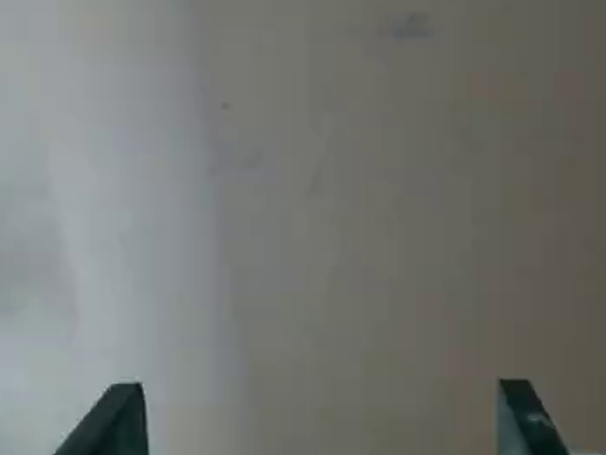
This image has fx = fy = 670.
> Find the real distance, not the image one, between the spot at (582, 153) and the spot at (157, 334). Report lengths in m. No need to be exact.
0.39 m
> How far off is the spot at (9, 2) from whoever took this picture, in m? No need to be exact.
0.55 m
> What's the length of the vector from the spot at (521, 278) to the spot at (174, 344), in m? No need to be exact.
0.30 m
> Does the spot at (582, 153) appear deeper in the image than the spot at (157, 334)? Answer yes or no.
no
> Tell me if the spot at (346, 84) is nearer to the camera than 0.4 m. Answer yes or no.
no
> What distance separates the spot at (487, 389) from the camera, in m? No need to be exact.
0.59 m
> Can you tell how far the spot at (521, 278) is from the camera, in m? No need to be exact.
0.56 m
